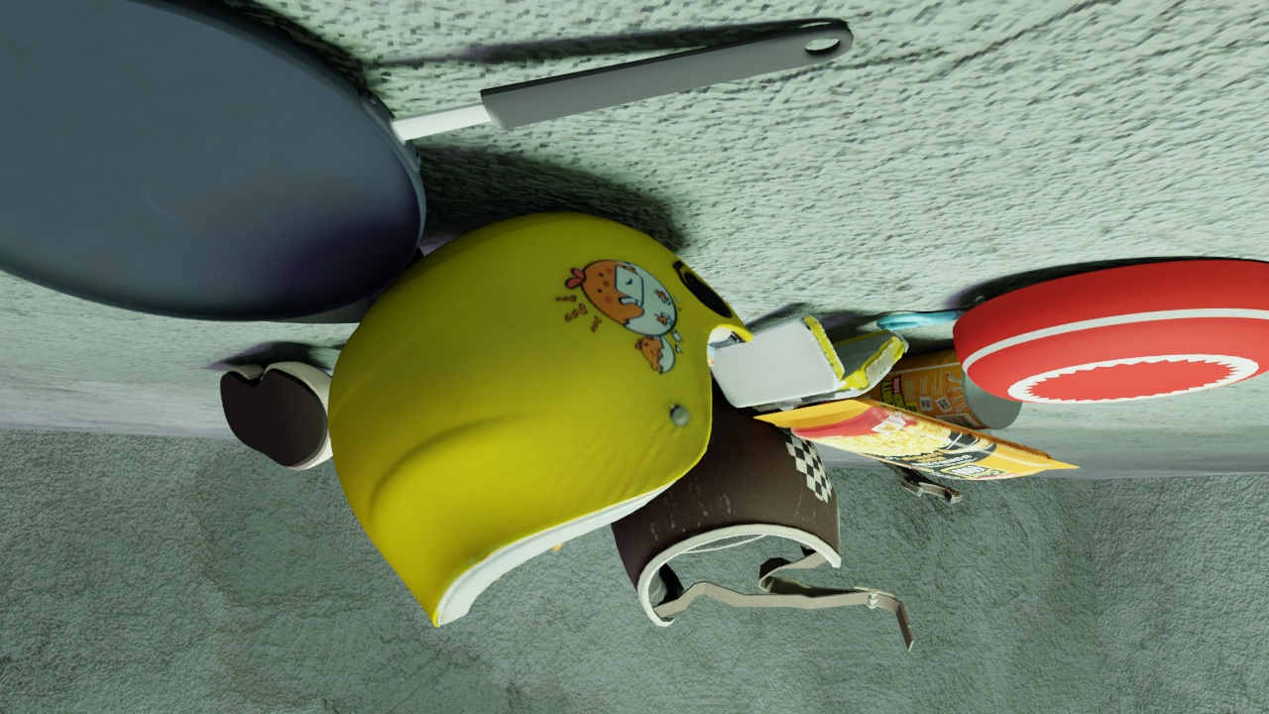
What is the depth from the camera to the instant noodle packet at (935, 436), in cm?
78.4
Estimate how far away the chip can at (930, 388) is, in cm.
85.9
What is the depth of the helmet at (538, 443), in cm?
46.8
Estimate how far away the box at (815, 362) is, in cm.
75.6
